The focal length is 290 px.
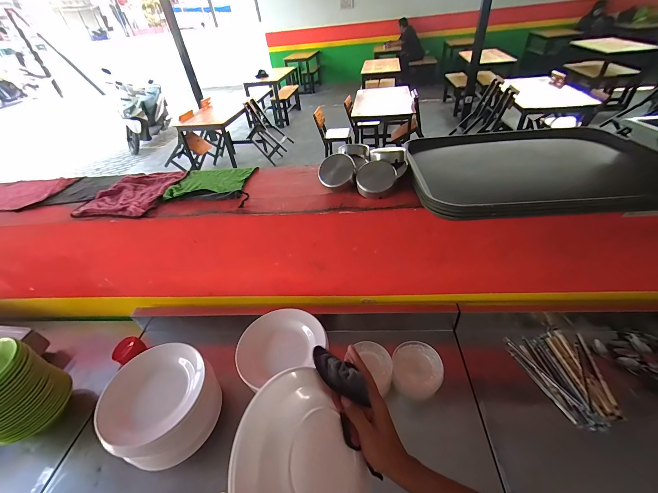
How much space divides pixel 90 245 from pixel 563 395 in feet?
4.272

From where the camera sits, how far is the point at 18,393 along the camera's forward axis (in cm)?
68.7

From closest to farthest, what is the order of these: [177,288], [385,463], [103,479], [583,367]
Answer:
1. [385,463]
2. [103,479]
3. [583,367]
4. [177,288]

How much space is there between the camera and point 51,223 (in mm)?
749

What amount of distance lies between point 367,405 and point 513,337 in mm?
651

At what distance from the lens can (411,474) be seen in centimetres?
38.6

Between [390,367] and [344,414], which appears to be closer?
[344,414]

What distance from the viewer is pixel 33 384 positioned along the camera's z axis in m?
0.709

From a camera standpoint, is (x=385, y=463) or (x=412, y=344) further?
(x=412, y=344)

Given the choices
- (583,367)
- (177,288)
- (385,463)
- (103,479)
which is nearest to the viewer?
(385,463)

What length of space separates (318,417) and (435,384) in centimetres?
41.9

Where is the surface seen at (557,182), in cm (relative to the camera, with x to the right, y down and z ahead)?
(68.5, -19.3, 85.8)

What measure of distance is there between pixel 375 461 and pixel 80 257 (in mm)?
945

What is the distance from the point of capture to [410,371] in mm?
720

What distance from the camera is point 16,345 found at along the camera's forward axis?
68.7 cm

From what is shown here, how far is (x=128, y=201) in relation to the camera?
794 mm

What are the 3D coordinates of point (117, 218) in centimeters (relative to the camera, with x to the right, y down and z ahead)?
(-54.6, -7.3, 73.7)

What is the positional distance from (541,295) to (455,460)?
1.652 feet

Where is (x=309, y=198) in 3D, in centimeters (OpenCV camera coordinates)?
(-5.2, -12.5, 74.3)

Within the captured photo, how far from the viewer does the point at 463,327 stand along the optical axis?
860mm

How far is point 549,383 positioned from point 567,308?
0.775 ft

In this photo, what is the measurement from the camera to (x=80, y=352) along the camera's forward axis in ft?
3.301

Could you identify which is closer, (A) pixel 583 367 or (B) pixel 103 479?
(B) pixel 103 479
